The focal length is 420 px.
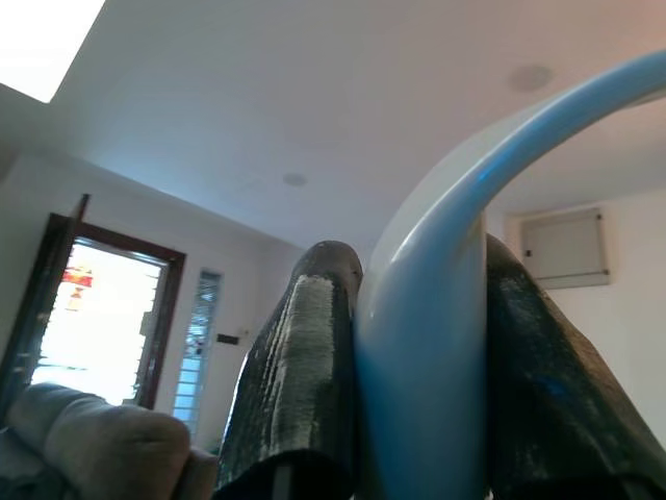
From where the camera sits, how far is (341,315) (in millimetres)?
67

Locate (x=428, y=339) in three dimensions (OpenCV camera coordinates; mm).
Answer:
(13, 13, 59)

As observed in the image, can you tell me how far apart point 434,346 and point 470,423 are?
12mm

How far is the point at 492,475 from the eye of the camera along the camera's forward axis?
0.055m

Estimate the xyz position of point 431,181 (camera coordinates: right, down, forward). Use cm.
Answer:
(1.6, -1.0, 6.8)

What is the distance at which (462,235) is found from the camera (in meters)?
0.059

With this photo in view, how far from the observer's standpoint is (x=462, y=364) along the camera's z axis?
2.34 inches

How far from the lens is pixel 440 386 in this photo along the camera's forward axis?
2.33 inches

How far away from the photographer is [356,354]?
0.063 metres

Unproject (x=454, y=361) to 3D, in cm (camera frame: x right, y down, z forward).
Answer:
(1.7, 1.7, 5.9)

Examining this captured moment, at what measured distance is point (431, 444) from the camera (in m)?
0.060

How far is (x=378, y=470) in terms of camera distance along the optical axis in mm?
62

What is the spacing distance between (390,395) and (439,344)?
1.0 cm

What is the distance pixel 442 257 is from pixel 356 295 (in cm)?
2.0

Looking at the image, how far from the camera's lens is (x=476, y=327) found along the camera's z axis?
2.39 inches
